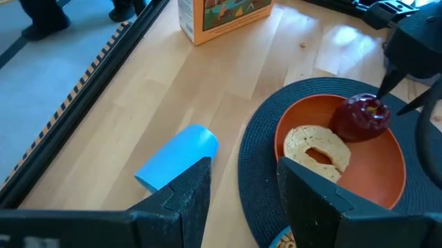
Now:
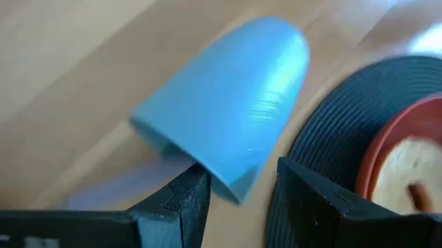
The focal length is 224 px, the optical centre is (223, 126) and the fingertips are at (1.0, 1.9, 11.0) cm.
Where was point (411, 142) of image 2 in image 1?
[296, 129]
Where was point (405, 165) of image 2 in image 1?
[298, 141]
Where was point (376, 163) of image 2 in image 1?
[280, 146]
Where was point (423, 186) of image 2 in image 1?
[315, 148]
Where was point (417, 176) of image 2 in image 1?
[309, 145]
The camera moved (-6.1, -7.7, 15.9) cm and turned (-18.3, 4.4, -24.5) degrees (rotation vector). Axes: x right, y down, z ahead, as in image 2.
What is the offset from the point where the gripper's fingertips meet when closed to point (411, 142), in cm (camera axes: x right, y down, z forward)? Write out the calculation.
In image 1: (296, 129)
Lens distortion: small
Corrected for the turn = (296, 129) rotated by (18.3, -4.4, 24.5) degrees = (287, 86)
Parallax in x = 287 - 411 = -124 px
Pixels from centre = 287 - 223 = 64 px
Depth = (focal length × move right - pixels from centre × move ahead) / parallax = (224 × (-6.1) - 64 × 15.9) / (-124) = (-1366.4 - 1017.6) / (-124) = -2384 / (-124) = 19.2 cm
Right of the camera ≈ 16.4 cm
Down from the camera ≈ 1.5 cm
Offset = (right, down, depth) - fingertips = (16.4, 1.5, 19.2) - (1.0, 1.9, 11.0) = (15.4, -0.4, 8.2) cm
Would the fingertips close on that exact spot? no
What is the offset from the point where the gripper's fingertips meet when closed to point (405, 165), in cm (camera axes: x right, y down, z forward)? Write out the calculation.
In image 1: (298, 141)
Lens distortion: small
Corrected for the turn = (298, 141) rotated by (18.3, -4.4, 24.5) degrees = (283, 97)
Parallax in x = 283 - 405 = -122 px
Pixels from centre = 283 - 223 = 60 px
Depth = (focal length × move right - pixels from centre × move ahead) / parallax = (224 × (-6.1) - 60 × 15.9) / (-122) = (-1366.4 - 954) / (-122) = -2320.4 / (-122) = 19.0 cm
Right of the camera ≈ 15.6 cm
Down from the camera ≈ 3.4 cm
Offset = (right, down, depth) - fingertips = (15.6, 3.4, 19.0) - (1.0, 1.9, 11.0) = (14.6, 1.5, 8.0) cm
Would the fingertips close on that exact spot? no
